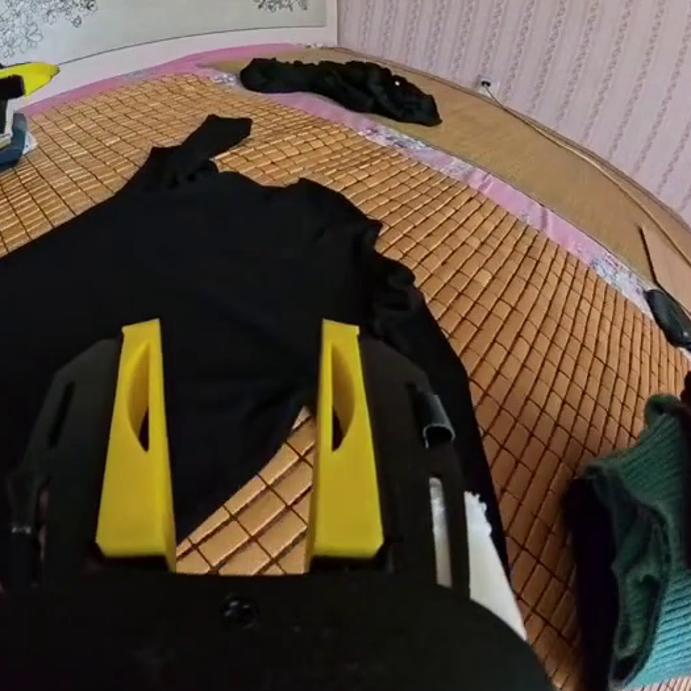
Input: Please determine how far apart the point at (471, 283) and the point at (306, 84) are. In cm, please. No need to be exact.
Output: Straight line: 90 centimetres.
Input: How far from the point at (195, 238) is the point at (292, 640) (cm)? No need to be exact.
Output: Around 52 centimetres, point to point.
Input: What is the distance between the camera and the point at (132, 519) (cm)? No need to be exact.
Output: The point at (132, 519) sits about 6 centimetres away.
Input: Need depth of the point at (471, 283) from the camera. In cm, please. No need to be exact.
Output: The camera is 57 centimetres from the point at (471, 283).
Input: Between the point at (132, 519) and the point at (241, 273), how far is it (cm)? No need to be exact.
Output: About 44 centimetres apart.
Input: Tell which is farther away: the point at (306, 84) or the point at (292, 640).
Output: The point at (306, 84) lies farther out.
Input: If I'm looking through this camera, how far away is the point at (241, 273) (cm)? No need to be exact.
Output: Its depth is about 47 centimetres.
Input: What's the camera depth reading for the point at (195, 238) (cm)? No need to be exact.
Output: 48 centimetres.
